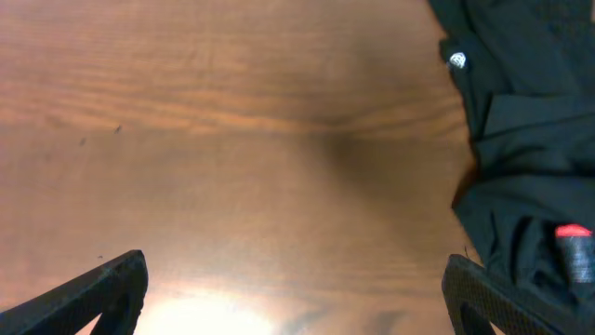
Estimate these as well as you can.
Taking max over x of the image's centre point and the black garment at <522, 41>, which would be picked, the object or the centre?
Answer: the object
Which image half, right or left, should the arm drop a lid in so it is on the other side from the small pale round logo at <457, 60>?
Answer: left
